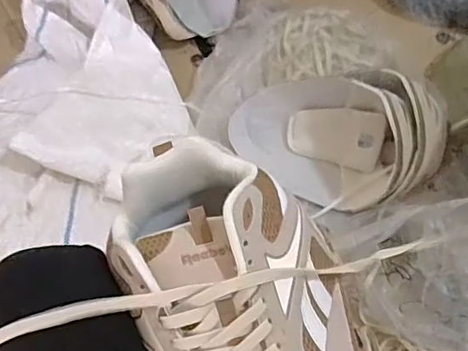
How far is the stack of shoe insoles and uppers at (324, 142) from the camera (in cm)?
73.3
